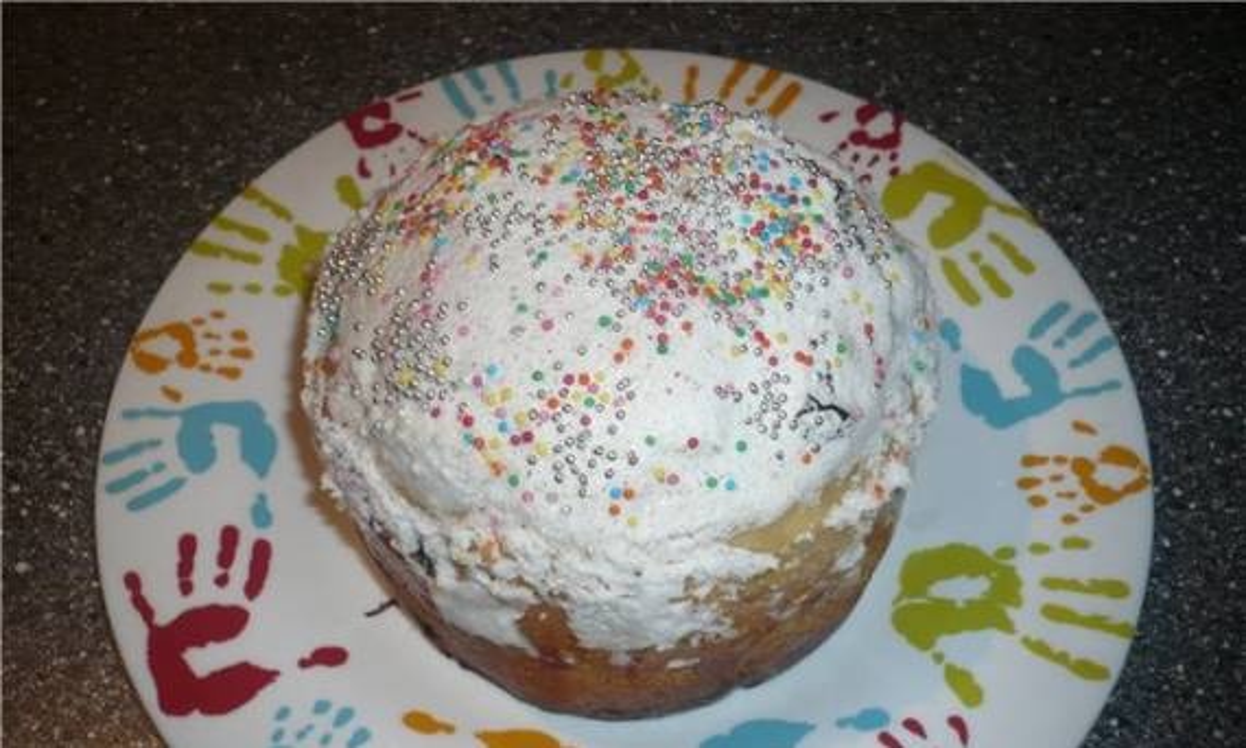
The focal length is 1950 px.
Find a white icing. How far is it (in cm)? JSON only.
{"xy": [584, 335], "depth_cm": 44.6}
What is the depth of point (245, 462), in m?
0.532
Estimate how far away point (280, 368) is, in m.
0.550
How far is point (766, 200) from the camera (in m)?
0.471
